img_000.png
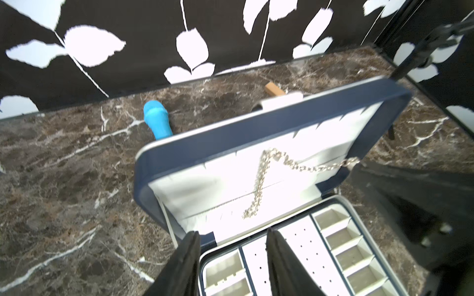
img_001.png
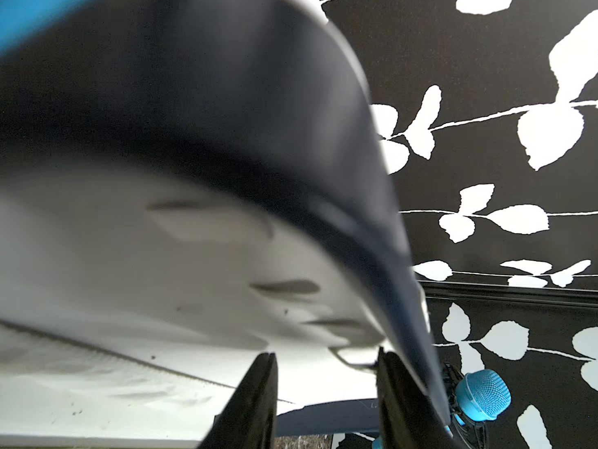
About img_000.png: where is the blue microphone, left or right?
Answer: Left
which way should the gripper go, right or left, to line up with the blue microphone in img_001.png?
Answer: Right
